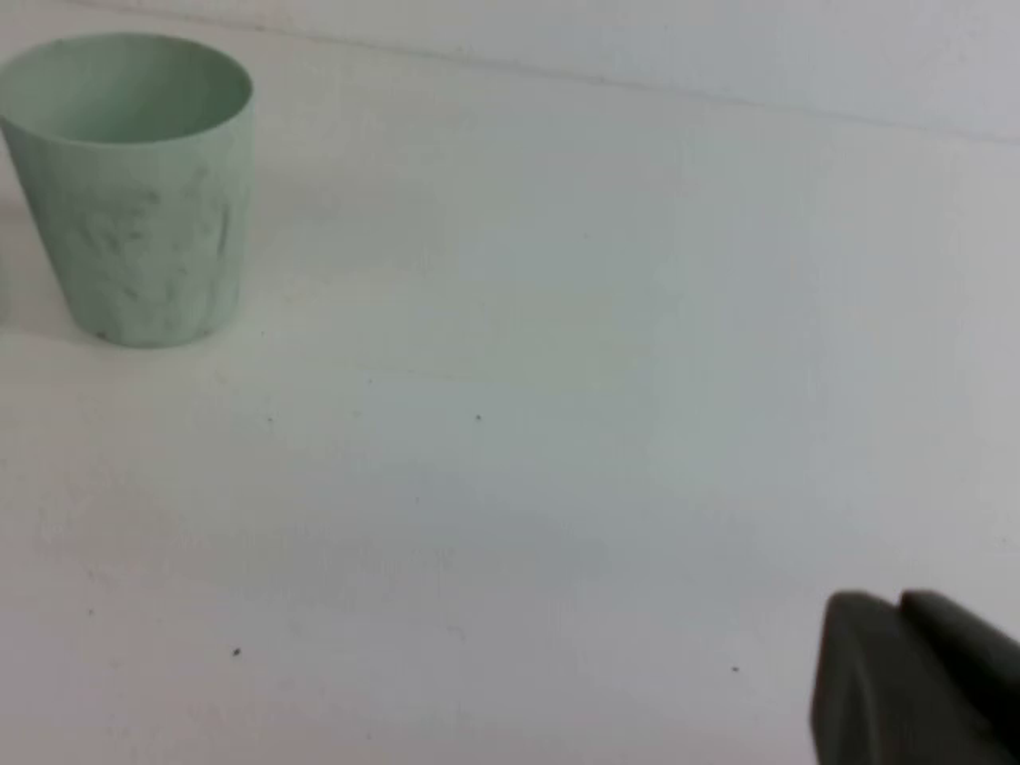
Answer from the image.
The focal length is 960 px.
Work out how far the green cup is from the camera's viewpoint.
277 mm

